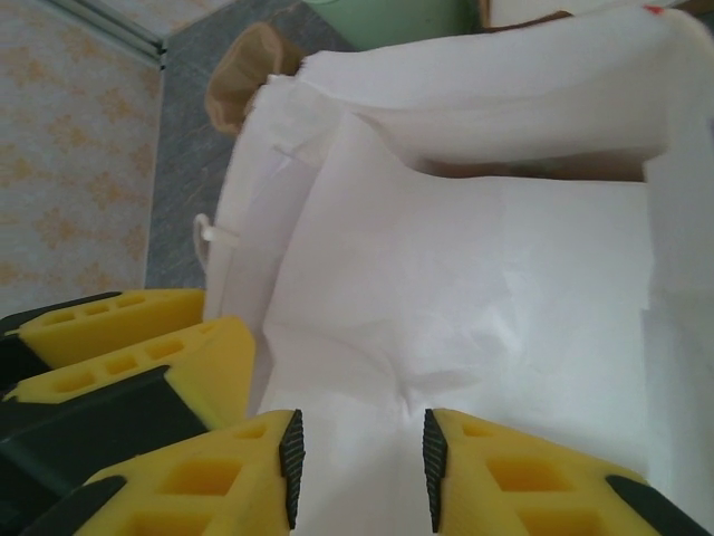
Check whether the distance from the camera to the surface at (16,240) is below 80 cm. Yes.
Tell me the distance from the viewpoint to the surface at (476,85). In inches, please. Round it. 5 in.
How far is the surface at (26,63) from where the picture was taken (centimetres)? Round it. 60 cm.
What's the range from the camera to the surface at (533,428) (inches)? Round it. 8 in.
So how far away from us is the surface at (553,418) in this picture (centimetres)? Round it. 19 cm.
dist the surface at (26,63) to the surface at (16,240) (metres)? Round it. 0.25 m.
